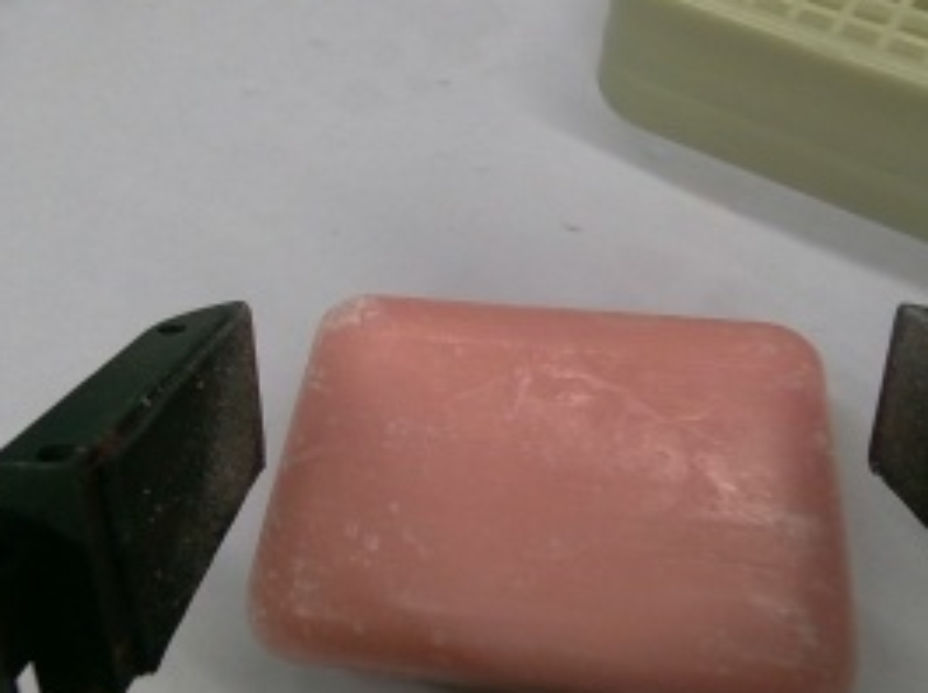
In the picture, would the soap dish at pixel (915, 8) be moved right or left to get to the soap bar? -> Left
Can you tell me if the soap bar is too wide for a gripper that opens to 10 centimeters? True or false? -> False
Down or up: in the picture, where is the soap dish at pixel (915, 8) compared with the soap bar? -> Up
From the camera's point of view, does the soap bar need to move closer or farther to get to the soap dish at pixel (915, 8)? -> Farther
